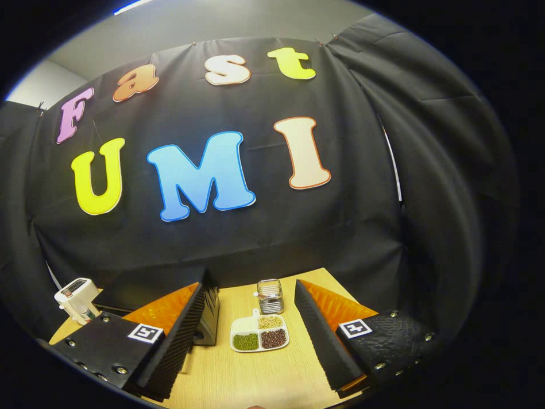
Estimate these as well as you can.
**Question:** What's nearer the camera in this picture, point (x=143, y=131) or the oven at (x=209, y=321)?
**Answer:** the oven at (x=209, y=321)

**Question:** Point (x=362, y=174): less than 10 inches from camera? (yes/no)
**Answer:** no

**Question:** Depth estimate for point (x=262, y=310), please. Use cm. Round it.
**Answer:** approx. 48 centimetres

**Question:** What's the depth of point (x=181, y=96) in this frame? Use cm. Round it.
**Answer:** approx. 52 centimetres

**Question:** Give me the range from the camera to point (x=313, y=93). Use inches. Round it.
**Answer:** approx. 24 inches

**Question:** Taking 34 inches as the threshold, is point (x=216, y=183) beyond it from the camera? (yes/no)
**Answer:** no

